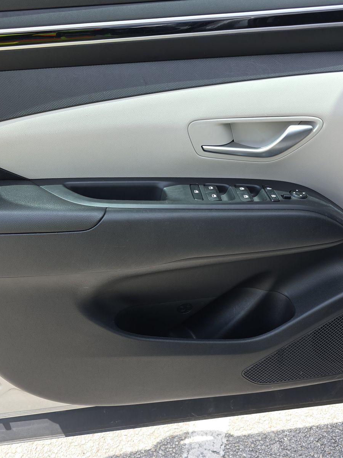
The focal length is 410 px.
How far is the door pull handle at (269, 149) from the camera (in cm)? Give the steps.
Endpoints: (203, 150), (313, 125)
Real size ≈ 16.1 cm
Apparent size = √((313 − 203)² + (150 − 125)²) = 113 px
Distance = focal length × real size ÷ apparent size = 410 × 16.1 ÷ 113 = 58.4 cm
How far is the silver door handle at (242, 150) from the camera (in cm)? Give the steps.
Endpoints: (203, 150), (313, 125)
Real size ≈ 16.1 cm
Apparent size = √((313 − 203)² + (150 − 125)²) = 113 px
Distance = focal length × real size ÷ apparent size = 410 × 16.1 ÷ 113 = 58.4 cm
